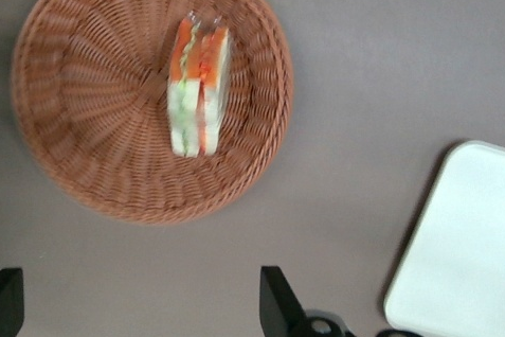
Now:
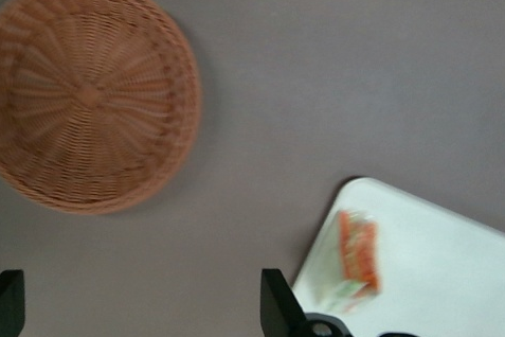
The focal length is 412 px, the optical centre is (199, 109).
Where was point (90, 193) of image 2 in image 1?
[170, 198]
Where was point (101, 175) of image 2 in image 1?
[177, 175]
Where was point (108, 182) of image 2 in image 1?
[187, 183]
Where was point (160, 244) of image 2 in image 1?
[248, 241]
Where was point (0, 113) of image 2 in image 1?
[53, 120]
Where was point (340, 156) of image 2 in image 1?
[442, 121]
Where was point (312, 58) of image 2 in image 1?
[406, 13]
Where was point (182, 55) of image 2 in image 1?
[266, 27]
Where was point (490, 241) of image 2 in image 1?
out of view
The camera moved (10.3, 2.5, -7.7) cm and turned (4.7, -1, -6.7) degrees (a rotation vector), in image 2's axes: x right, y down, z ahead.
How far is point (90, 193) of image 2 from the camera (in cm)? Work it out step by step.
Same point in image 1: (170, 198)
Lens distortion: small
With the camera's turn undone = (170, 198) rotated by (-4.7, 1, 6.7) degrees = (164, 230)
Shift in x = 164 - 90 = 74 px
Pixels from centre = 164 - 199 = -35 px
Depth = (focal length · move right - pixels from centre · move ahead) / shift = (412 · 10.3 - (-35) · (-7.7)) / 74 = (4243.6 - 269.5) / 74 = 3974.1 / 74 = 53.7 cm
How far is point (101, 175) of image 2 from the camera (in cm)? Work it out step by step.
Same point in image 1: (177, 175)
Lens distortion: small
With the camera's turn undone = (177, 175) rotated by (-4.7, 1, 6.7) degrees = (174, 207)
Shift in x = 174 - 101 = 73 px
Pixels from centre = 174 - 199 = -25 px
Depth = (focal length · move right - pixels from centre · move ahead) / shift = (412 · 10.3 - (-25) · (-7.7)) / 73 = (4243.6 - 192.5) / 73 = 4051.1 / 73 = 55.5 cm
